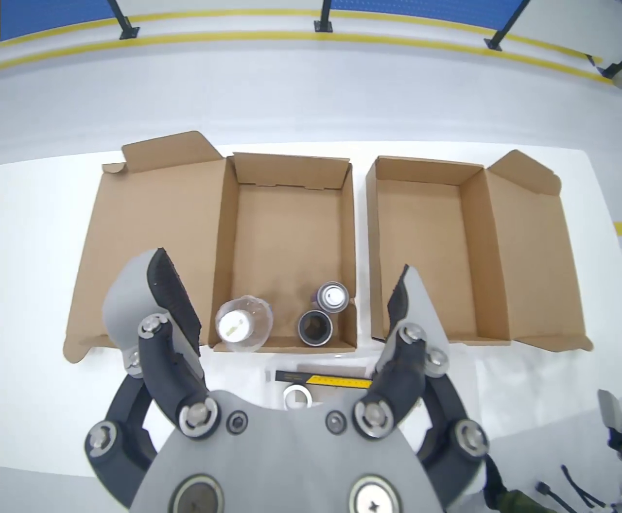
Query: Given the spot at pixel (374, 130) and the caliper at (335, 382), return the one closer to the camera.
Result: the caliper at (335, 382)
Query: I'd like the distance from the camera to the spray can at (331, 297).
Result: approx. 0.318 m
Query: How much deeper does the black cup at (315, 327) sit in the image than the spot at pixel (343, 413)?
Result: approx. 0.284 m
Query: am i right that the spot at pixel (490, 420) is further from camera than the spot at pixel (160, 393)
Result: yes
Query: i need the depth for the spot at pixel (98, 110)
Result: approx. 1.426 m
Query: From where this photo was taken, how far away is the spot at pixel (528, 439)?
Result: approx. 0.380 m
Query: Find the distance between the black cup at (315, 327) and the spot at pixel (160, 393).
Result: approx. 0.292 m
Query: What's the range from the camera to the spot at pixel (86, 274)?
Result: approx. 0.399 m
